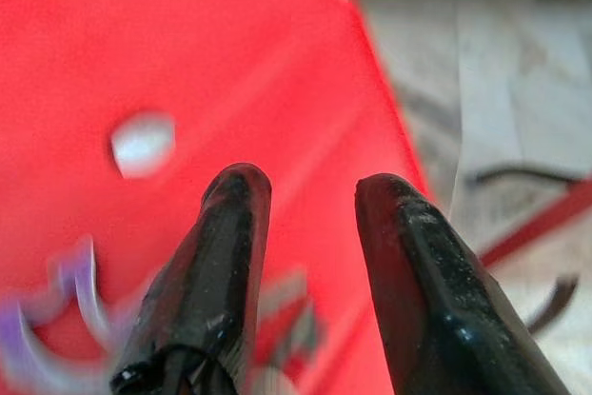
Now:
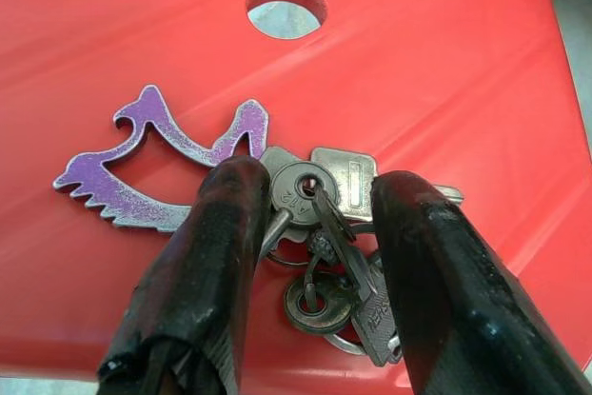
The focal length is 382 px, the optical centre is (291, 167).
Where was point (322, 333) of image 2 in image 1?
out of view
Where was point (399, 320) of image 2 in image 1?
on the gripper
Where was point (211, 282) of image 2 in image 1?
on the gripper
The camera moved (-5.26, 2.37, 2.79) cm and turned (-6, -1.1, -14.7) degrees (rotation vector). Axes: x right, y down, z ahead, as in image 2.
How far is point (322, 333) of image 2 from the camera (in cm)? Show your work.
Same point in image 1: out of view, so can't triangulate
Depth ≈ 9.9 cm
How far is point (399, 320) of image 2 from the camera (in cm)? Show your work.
Same point in image 1: it moves with the camera, so can't triangulate
Depth ≈ 8.1 cm
